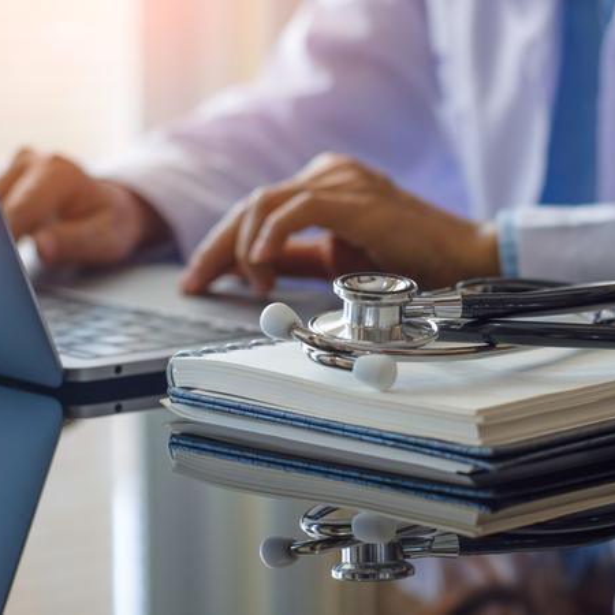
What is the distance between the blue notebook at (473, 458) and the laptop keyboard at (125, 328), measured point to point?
367 millimeters.
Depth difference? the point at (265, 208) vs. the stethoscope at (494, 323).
399 millimeters.
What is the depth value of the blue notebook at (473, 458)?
687 millimeters.
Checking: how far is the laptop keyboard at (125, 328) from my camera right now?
1013 millimeters.
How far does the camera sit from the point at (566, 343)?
767 millimeters.
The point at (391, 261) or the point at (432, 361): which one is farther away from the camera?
The point at (391, 261).
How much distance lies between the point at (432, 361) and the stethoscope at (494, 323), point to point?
27 millimeters.
